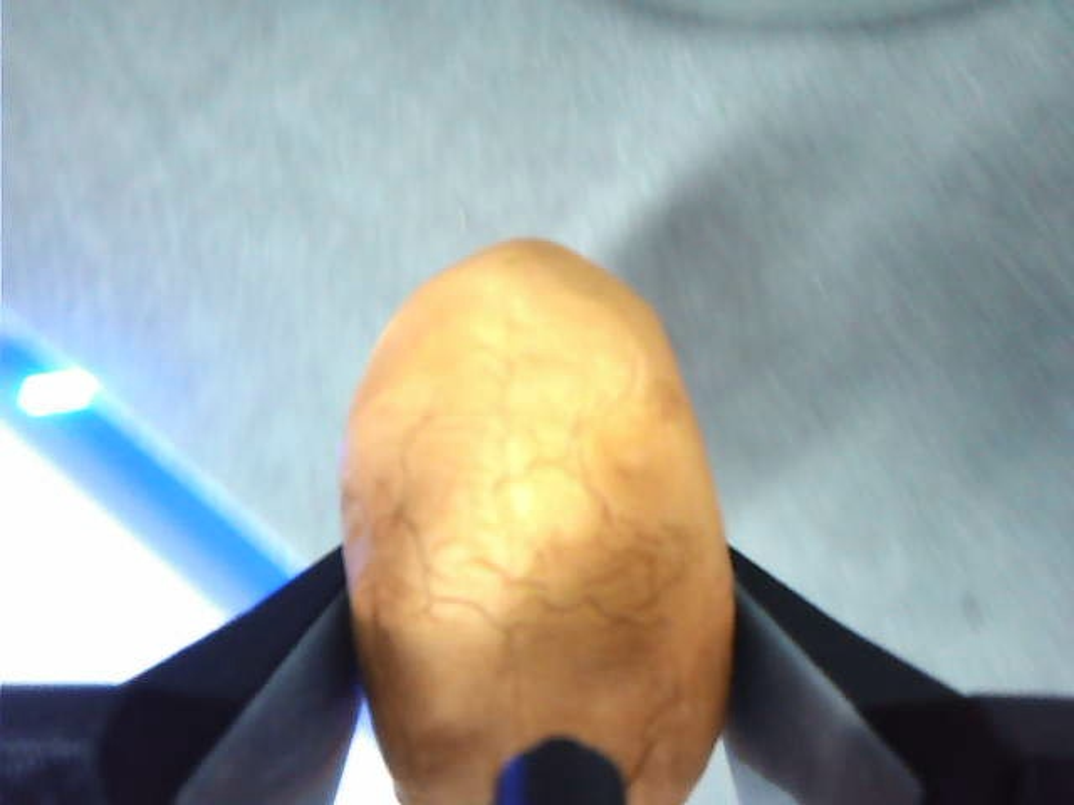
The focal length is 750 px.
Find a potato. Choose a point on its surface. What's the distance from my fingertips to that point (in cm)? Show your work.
Where the fingertips would meet: pixel (549, 545), depth ≈ 13.4 cm
Potato: pixel (534, 549), depth ≈ 8.1 cm
Forward = object depth - fingertip depth = 8.1 - 13.4 = -5.3 cm
Right of the fingertips ≈ -0.2 cm
Down from the fingertips ≈ -1.0 cm
Total distance = sqrt(forward^2 + right^2 + down^2) = sqrt((-5.3)^2 + (-0.2)^2 + (-1.0)^2) = 5.4 cm
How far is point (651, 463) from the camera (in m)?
0.09
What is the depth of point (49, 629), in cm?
22.3
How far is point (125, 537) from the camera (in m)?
0.22
